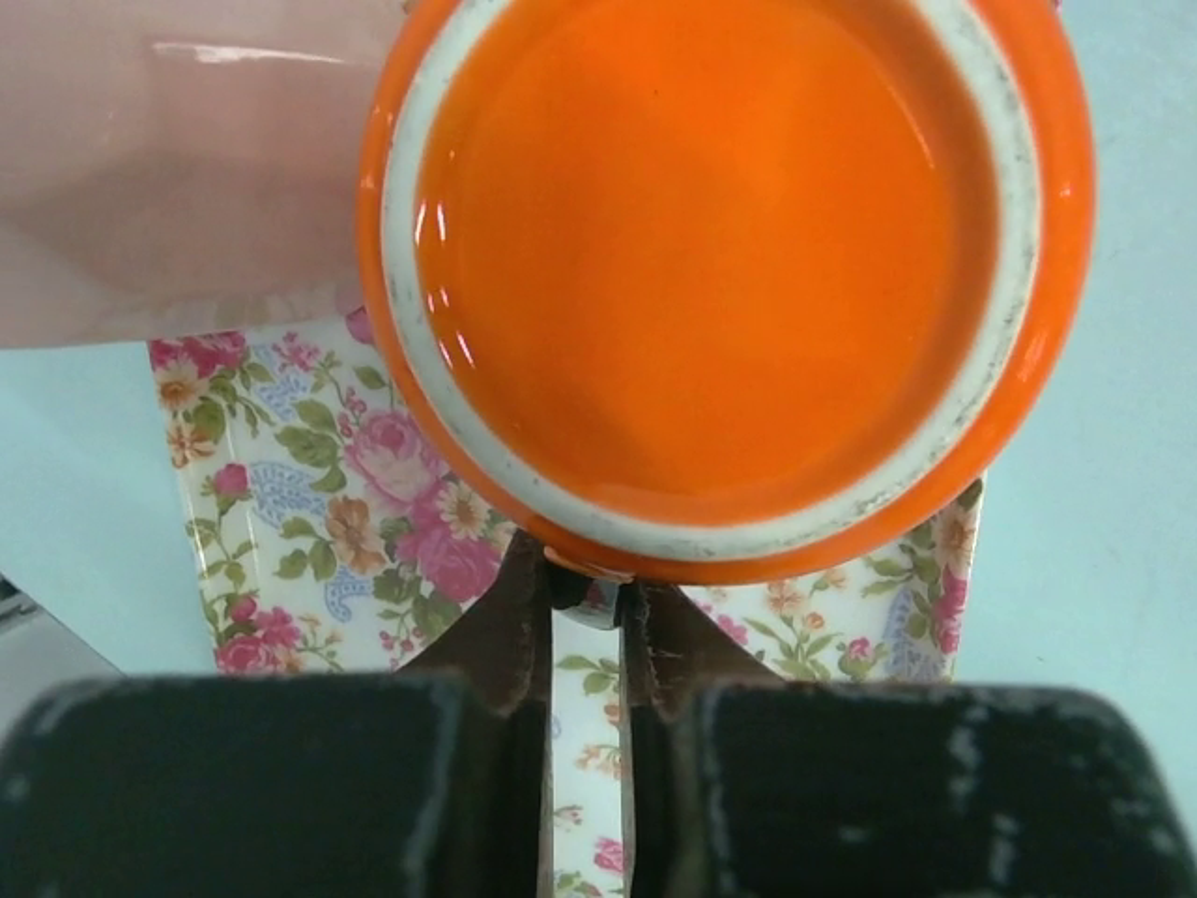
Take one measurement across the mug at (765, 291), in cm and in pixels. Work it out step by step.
Real size: about 8.3 cm
Opposite edges: (365, 291), (1080, 291)
Apparent size = 1080 - 365 = 715 px
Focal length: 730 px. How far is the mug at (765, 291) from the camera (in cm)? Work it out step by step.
Depth = focal length * real size / apparent size = 730 * 8.3 / 715 = 8.5 cm
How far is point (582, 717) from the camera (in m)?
0.065
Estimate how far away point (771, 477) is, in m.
0.089
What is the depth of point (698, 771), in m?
0.032
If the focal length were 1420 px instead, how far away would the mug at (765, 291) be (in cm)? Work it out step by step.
Depth = focal length * real size / apparent size = 1420 * 8.3 / 715 = 16.5 cm
